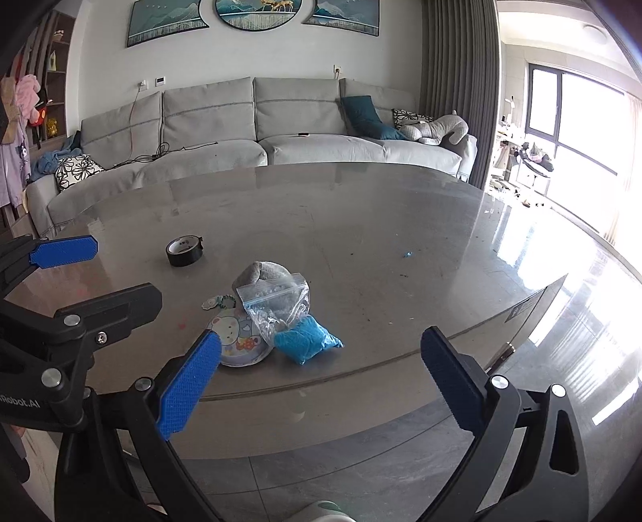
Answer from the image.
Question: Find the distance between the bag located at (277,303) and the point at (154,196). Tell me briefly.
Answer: I get 53.7 cm.

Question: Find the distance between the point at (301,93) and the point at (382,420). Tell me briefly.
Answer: I get 202.4 cm.

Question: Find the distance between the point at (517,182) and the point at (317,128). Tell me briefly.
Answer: I get 296.3 cm.

